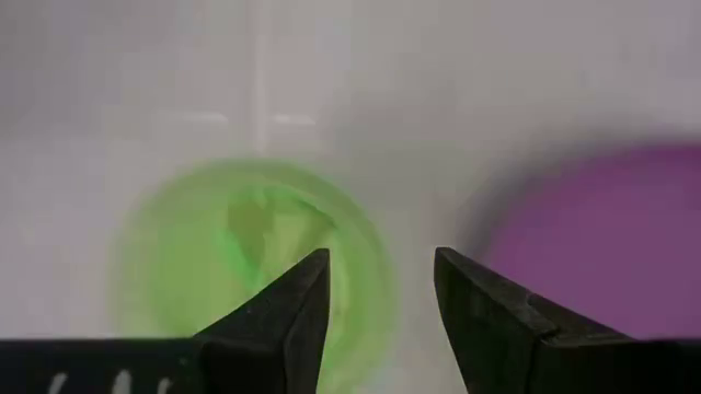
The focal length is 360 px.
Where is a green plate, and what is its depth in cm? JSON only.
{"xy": [234, 219], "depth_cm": 18.2}
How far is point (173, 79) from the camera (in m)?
0.17
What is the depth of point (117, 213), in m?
0.18
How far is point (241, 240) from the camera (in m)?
0.18
